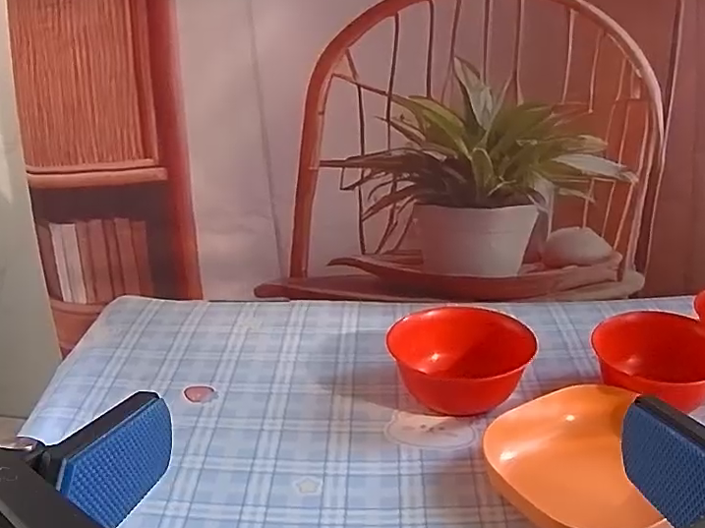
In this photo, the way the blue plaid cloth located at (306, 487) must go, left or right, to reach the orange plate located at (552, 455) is right.
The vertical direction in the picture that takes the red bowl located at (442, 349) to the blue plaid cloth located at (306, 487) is down.
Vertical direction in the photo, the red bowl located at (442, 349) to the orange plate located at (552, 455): down.
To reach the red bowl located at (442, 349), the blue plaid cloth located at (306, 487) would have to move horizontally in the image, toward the right.
